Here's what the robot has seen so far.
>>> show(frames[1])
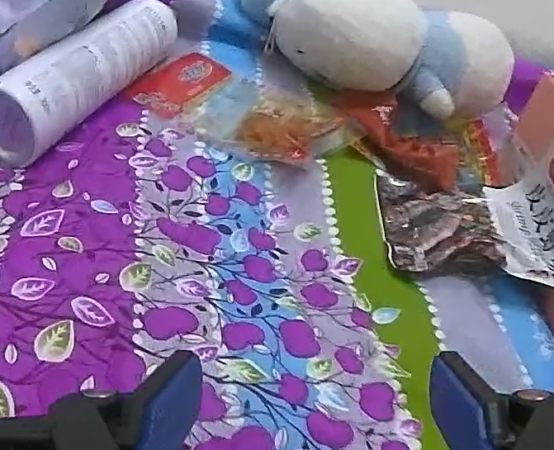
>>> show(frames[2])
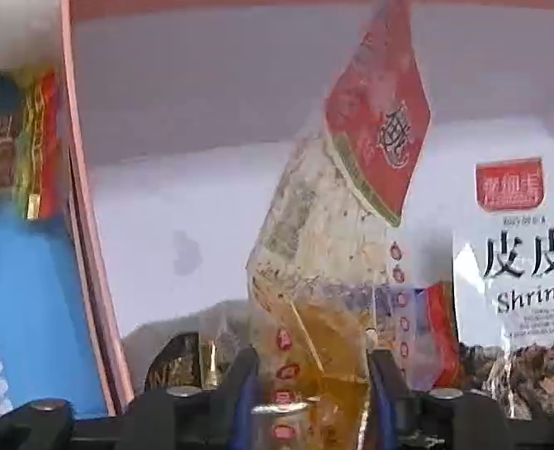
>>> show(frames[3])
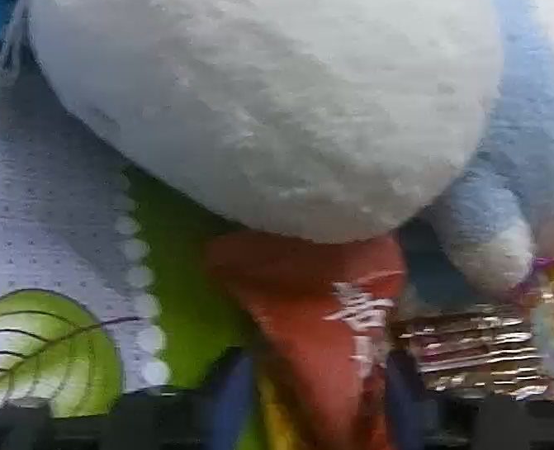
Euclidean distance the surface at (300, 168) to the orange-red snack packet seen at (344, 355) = 5.5 cm
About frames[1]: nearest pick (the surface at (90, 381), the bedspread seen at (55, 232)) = the surface at (90, 381)
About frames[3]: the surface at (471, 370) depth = 19.1 cm
